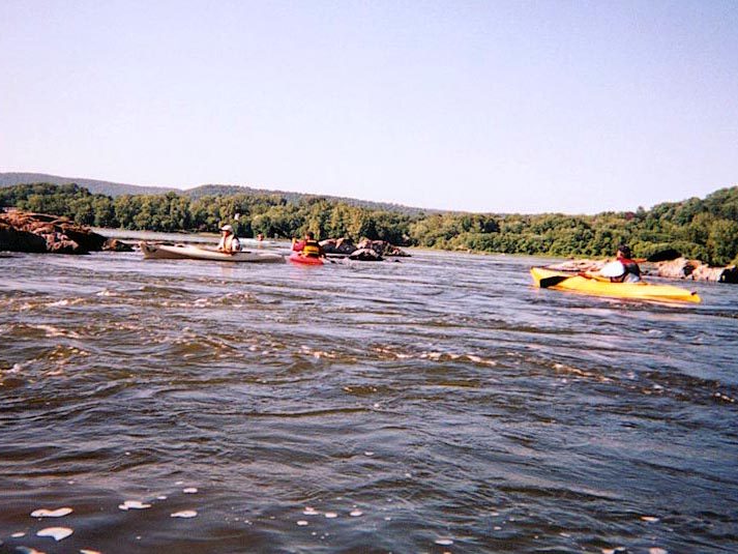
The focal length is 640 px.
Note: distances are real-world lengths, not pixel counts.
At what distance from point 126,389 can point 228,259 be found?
22.7m

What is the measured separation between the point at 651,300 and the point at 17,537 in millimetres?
20372

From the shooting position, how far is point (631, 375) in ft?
26.3

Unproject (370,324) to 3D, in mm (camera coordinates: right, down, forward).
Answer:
(15, 828, 11149)

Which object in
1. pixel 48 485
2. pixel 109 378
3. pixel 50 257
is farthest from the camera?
pixel 50 257

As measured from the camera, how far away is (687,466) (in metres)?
4.60

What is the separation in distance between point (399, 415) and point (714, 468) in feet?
7.58

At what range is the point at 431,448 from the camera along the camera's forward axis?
4.50 metres

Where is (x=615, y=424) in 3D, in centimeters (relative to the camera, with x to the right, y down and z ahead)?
(213, 127, 564)

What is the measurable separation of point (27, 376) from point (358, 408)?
3.16 metres

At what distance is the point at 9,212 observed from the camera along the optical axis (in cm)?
2929

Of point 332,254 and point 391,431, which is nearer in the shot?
point 391,431

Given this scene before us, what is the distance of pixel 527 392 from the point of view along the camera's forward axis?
259 inches

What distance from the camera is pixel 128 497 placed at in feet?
10.8

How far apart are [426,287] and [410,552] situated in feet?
63.7

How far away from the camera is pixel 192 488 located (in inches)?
137

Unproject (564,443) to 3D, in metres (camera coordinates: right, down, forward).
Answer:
(1.47, 1.26, 4.89)

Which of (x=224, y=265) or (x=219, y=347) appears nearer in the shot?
(x=219, y=347)

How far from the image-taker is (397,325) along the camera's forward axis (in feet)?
37.1

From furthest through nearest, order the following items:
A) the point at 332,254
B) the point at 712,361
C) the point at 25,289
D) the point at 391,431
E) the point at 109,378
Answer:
1. the point at 332,254
2. the point at 25,289
3. the point at 712,361
4. the point at 109,378
5. the point at 391,431

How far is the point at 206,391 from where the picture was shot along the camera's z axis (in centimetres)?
574

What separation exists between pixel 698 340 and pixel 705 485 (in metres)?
8.80

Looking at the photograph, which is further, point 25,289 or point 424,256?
point 424,256
